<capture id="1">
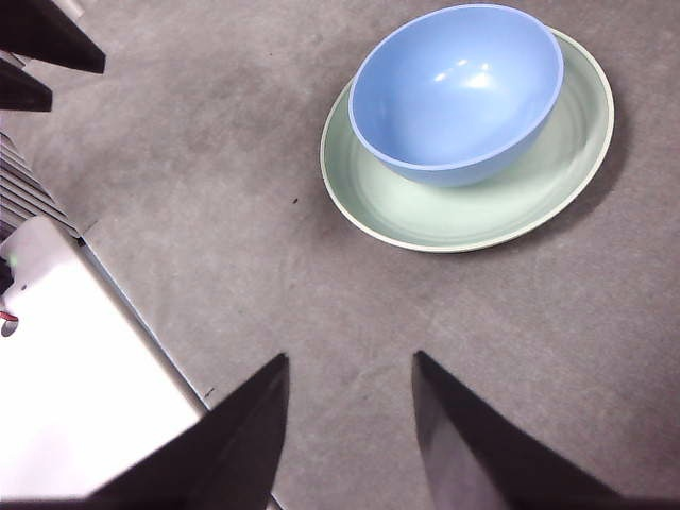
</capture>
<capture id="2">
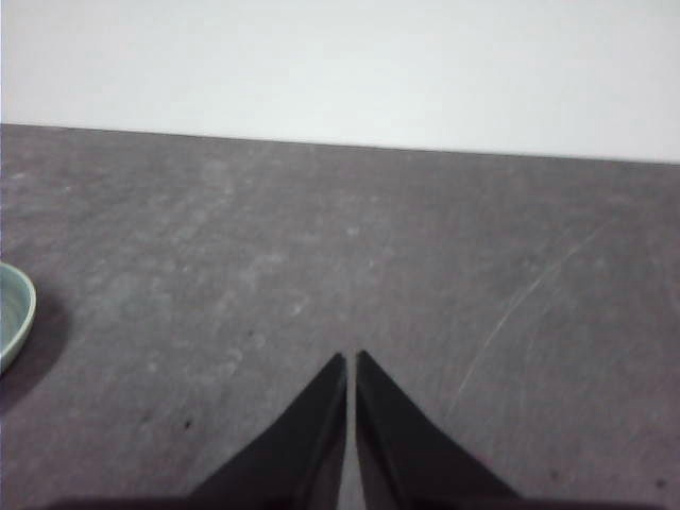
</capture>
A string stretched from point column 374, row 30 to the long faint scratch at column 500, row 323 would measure 45 cm.
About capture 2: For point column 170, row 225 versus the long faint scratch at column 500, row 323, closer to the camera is the long faint scratch at column 500, row 323.
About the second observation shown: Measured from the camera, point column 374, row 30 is 64 cm away.
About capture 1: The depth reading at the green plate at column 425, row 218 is 33 cm.
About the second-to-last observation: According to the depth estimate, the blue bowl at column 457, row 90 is 36 cm from the camera.
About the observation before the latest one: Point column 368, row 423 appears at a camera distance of 29 cm.
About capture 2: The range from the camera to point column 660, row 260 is 45 cm.
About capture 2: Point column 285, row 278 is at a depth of 41 cm.
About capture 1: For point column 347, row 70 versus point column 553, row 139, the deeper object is point column 347, row 70.
